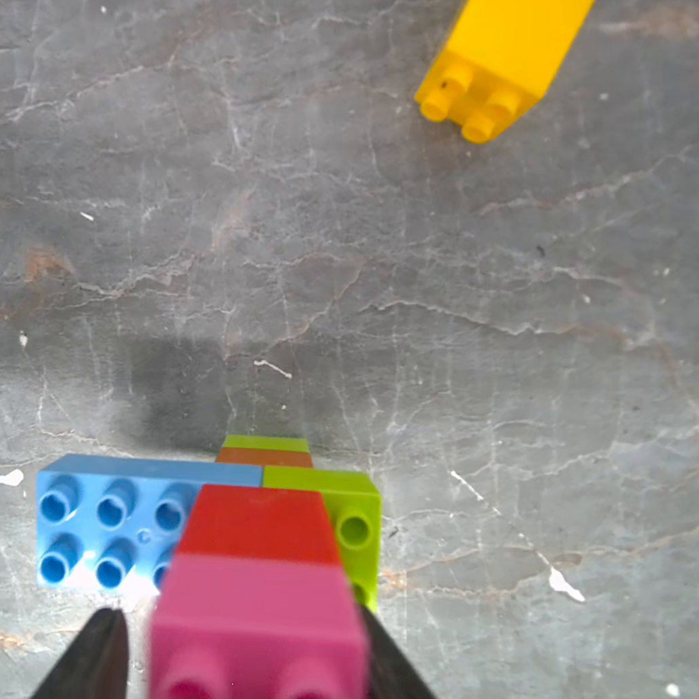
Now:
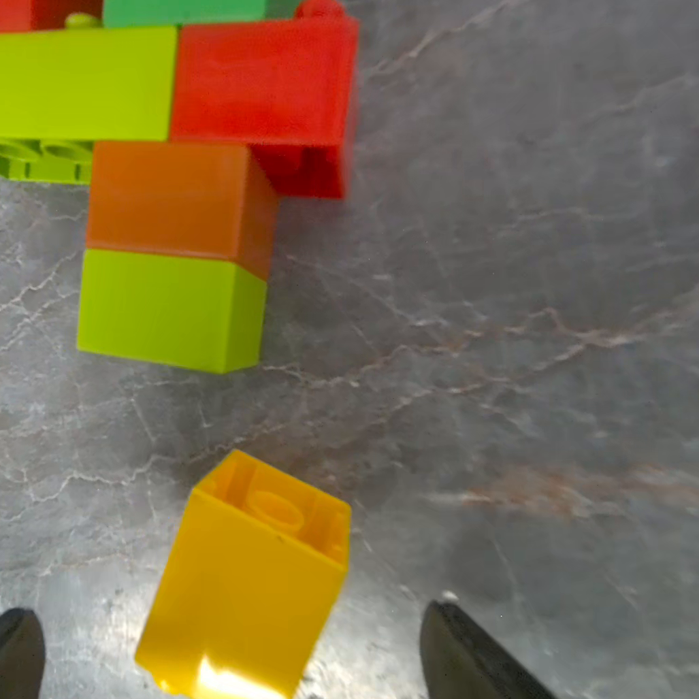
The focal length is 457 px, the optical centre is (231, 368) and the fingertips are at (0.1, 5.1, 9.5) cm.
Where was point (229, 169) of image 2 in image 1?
out of view
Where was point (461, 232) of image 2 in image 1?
out of view
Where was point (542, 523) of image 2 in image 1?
[667, 42]
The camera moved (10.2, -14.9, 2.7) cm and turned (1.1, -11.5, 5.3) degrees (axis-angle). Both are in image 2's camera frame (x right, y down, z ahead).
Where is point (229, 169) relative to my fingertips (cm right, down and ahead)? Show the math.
Match in image 1: out of view, so can't triangulate
Depth by eye ≈ 8.2 cm
Right of the camera ≈ 0.0 cm
Down from the camera ≈ -3.3 cm
Offset = (right, down, depth) − fingertips = (0.0, -3.3, 8.2) − (0.1, 5.1, 9.5) = (-0.1, -8.4, -1.3) cm
Between the fingers? no
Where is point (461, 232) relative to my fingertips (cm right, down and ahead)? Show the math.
Match in image 1: out of view, so can't triangulate
Depth by eye ≈ 10.1 cm
Right of the camera ≈ 5.1 cm
Down from the camera ≈ -2.8 cm
Offset = (right, down, depth) − fingertips = (5.1, -2.8, 10.1) − (0.1, 5.1, 9.5) = (5.0, -7.9, 0.6) cm
Between the fingers? no
